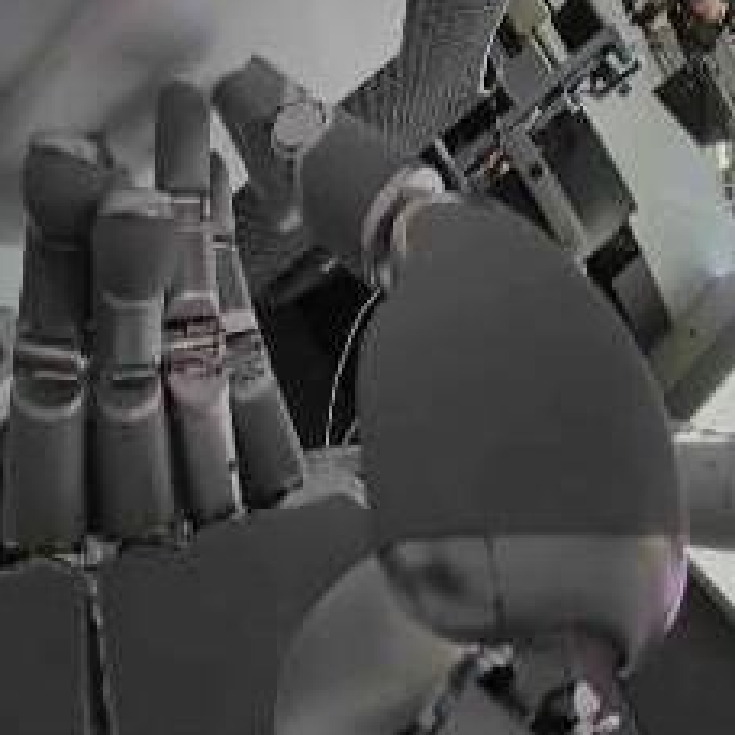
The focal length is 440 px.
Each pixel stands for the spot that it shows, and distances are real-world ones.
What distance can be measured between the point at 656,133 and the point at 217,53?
364.9cm

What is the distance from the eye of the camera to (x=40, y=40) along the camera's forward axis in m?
0.060

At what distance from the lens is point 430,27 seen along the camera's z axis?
0.223 metres

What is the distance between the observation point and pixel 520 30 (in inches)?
45.11

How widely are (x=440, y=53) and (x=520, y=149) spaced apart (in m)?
0.959

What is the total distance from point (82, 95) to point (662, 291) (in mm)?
4085

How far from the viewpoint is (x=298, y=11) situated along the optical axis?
0.389ft

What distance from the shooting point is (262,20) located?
0.110 meters

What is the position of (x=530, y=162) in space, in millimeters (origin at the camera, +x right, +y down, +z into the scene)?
(470, -441, 1114)

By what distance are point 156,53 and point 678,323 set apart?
4.171 meters

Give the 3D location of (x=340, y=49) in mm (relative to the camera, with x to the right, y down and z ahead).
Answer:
(-10, -109, 164)

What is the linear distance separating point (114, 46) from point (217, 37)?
1.33 inches

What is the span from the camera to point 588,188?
1208 mm

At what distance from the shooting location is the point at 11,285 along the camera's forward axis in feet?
0.399

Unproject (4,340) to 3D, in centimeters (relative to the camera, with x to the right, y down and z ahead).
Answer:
(-12.7, -0.1, 11.9)

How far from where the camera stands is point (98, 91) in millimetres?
84

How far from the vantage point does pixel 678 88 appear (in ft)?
7.482
